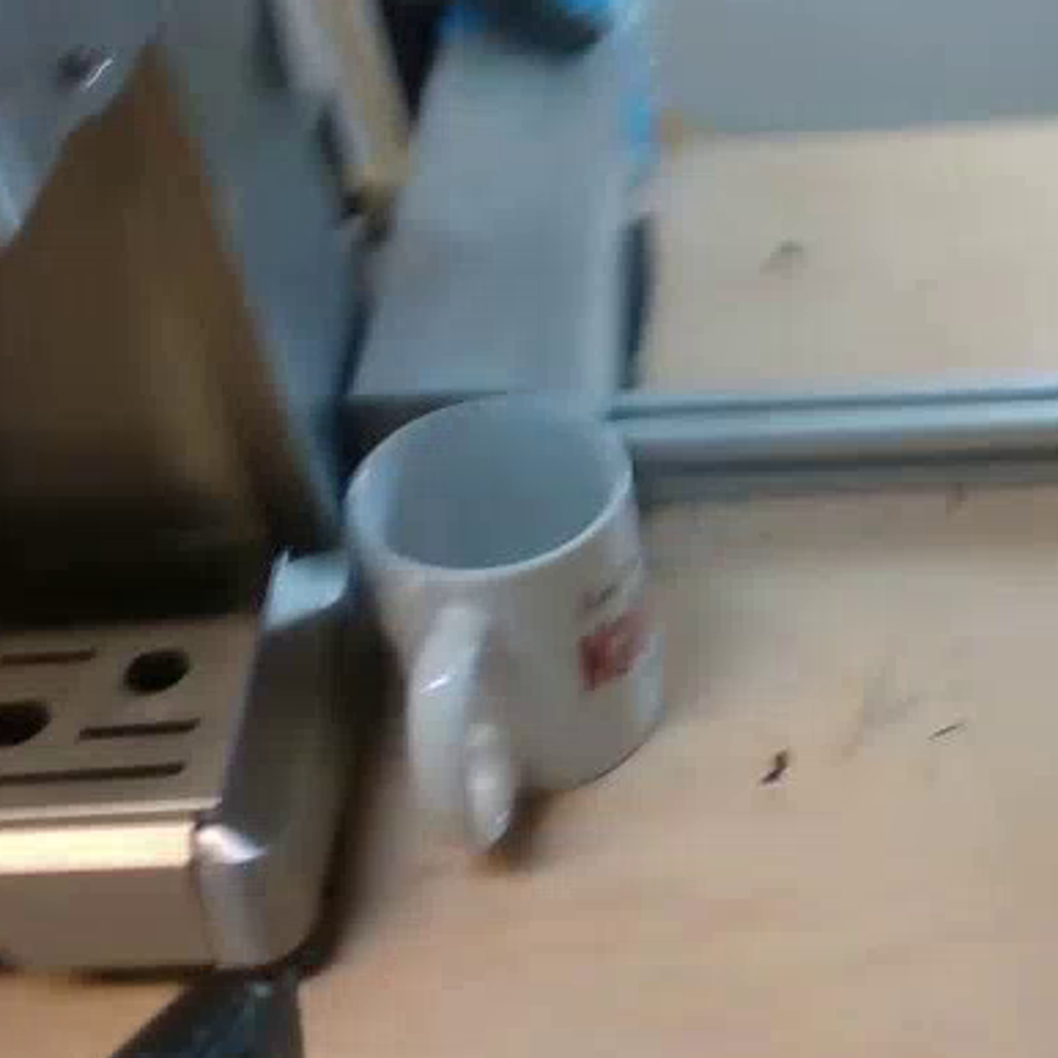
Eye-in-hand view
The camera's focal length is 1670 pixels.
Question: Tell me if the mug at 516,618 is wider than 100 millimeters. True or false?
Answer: False.

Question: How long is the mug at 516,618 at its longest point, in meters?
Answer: 0.122 meters.

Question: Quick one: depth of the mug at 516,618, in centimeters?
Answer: 46.4 centimeters.

